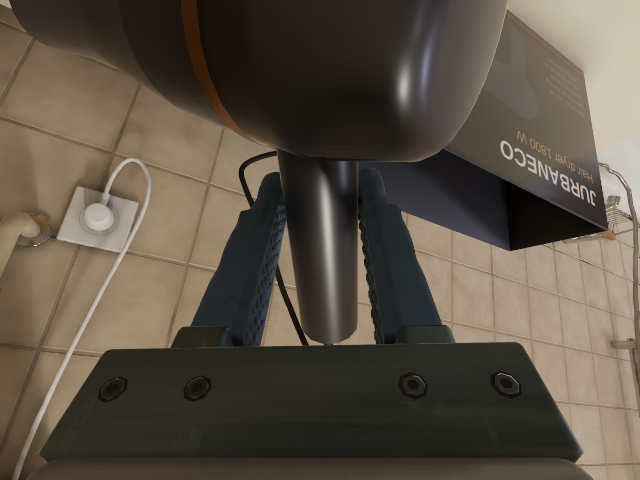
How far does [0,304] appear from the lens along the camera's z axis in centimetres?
43.0

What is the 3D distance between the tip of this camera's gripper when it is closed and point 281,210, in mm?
32

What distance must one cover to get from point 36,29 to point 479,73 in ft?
0.827

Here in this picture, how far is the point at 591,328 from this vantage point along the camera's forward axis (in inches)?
41.84

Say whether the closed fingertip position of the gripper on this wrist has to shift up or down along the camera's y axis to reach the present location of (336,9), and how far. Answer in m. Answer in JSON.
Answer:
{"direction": "up", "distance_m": 0.020}

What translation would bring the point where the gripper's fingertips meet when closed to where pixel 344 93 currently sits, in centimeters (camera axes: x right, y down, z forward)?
(0.5, -0.7, -8.9)

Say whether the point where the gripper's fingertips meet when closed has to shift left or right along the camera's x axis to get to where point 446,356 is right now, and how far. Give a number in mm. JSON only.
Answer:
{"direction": "right", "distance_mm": 22}

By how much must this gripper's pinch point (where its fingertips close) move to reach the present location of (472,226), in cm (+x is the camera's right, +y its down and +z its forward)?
(19.0, 1.0, 25.1)

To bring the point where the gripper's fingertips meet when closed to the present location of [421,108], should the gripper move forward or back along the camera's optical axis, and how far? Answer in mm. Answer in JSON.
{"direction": "back", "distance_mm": 89}

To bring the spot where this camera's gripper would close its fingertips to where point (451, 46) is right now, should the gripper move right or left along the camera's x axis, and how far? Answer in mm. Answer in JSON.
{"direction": "right", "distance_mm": 28}

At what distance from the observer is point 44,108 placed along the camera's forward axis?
50.4 centimetres

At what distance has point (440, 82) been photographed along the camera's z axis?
3.04 inches

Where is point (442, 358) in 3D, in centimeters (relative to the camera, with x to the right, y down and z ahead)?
(2.2, 2.1, 6.0)

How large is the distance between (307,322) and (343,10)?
14.0 cm

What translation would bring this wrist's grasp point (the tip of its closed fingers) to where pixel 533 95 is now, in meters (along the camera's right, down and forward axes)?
(0.217, -0.120, 0.174)

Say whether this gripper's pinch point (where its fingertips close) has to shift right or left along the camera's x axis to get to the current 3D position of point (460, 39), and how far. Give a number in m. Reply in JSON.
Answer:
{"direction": "right", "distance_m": 0.031}

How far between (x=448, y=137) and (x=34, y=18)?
24.1cm

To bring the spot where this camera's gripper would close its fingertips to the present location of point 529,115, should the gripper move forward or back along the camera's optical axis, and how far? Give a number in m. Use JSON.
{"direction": "forward", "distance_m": 0.160}

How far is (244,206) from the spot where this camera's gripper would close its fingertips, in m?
0.472

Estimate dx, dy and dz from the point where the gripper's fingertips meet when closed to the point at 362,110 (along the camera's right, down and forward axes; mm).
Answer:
(9, -4, -87)
